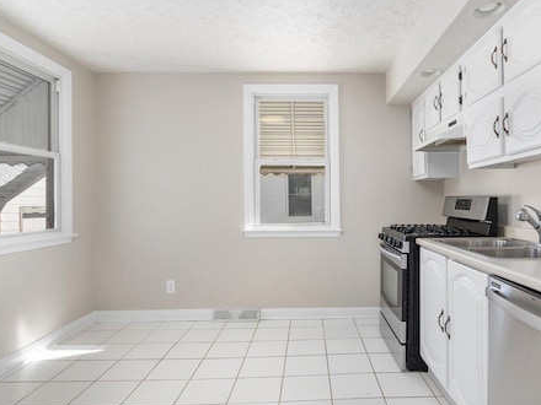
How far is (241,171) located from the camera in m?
3.58

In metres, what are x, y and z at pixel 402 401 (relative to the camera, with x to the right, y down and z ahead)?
(0.79, 1.18, 1.97)

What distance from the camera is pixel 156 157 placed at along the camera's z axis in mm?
3669

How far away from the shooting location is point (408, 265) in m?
2.31

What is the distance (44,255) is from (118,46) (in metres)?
1.84

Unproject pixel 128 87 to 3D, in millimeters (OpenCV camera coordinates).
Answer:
(-1386, -1153, 3698)

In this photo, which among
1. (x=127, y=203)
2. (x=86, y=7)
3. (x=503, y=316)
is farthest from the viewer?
(x=127, y=203)

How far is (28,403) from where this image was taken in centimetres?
229

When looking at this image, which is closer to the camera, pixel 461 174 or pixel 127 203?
pixel 461 174

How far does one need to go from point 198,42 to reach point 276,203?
1.64 m

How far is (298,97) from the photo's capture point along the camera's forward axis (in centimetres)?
358

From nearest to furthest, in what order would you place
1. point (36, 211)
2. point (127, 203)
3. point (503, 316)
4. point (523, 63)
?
point (503, 316) < point (523, 63) < point (36, 211) < point (127, 203)

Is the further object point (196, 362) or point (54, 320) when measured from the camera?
point (54, 320)

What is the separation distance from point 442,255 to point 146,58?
9.86 ft

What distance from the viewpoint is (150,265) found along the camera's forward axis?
3683 mm

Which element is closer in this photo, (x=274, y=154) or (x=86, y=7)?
(x=86, y=7)

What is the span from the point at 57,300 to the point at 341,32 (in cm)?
324

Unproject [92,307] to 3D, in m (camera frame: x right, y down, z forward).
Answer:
(-1.73, 1.04, 3.74)

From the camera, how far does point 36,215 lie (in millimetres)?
3134

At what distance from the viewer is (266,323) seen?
135 inches

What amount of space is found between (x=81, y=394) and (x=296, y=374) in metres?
1.34

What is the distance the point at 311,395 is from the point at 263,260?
159cm

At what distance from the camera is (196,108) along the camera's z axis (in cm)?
363
